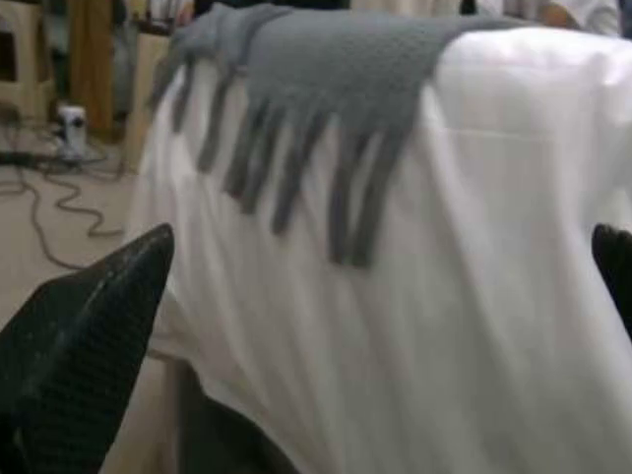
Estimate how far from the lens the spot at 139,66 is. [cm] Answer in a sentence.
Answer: It's roughly 181.2 cm from the lens.
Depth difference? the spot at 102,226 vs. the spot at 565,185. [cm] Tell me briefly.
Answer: Close to 122.3 cm.
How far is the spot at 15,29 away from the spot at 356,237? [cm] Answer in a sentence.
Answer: It comes to 223.6 cm.
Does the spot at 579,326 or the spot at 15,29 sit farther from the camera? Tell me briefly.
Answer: the spot at 15,29
